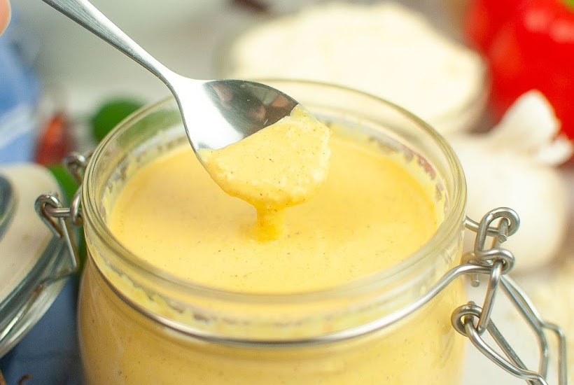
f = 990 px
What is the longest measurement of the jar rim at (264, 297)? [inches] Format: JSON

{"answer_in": 3.5}

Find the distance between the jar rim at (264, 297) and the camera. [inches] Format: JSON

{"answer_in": 8.5}

